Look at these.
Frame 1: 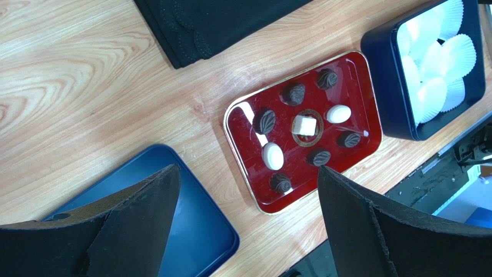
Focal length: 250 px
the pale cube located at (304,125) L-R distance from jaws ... Right by 75 mm
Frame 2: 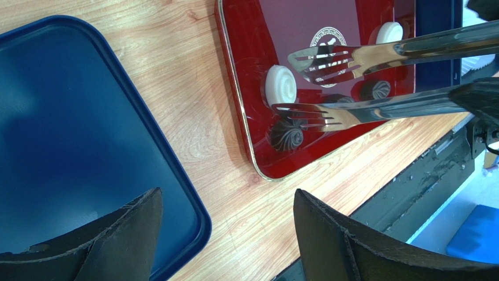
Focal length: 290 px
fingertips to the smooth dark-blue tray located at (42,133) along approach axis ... 40 mm
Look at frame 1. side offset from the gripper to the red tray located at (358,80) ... Right by 169 mm
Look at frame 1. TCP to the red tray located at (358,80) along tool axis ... 241 mm
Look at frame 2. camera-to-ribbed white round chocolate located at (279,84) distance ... 240 mm
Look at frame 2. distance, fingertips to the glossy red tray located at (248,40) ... 141 mm
